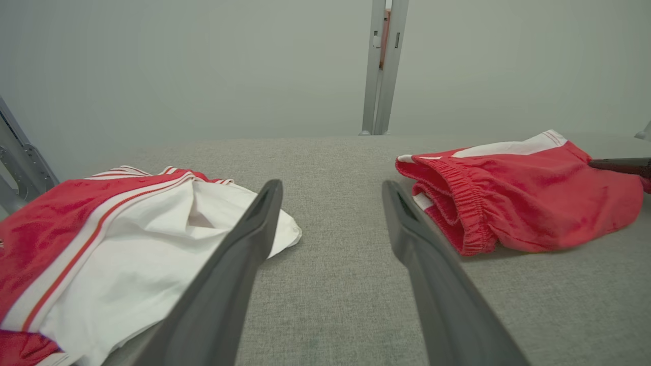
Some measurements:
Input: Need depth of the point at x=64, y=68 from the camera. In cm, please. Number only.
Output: 58.1
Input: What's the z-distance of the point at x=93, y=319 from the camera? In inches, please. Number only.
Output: 5.9
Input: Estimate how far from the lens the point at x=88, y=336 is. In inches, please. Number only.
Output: 5.7
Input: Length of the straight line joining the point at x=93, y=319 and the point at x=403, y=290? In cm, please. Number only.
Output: 21.1
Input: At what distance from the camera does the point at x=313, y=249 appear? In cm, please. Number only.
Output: 21.6
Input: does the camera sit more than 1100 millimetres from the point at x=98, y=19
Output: No.
